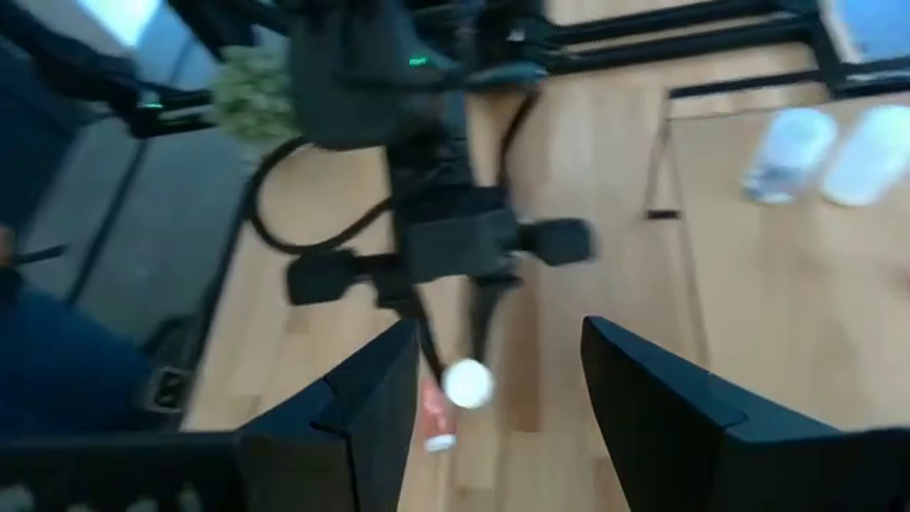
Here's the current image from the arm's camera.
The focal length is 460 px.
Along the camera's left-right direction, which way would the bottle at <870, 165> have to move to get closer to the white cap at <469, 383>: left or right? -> Left.
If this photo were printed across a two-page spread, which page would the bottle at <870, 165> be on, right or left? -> Right.
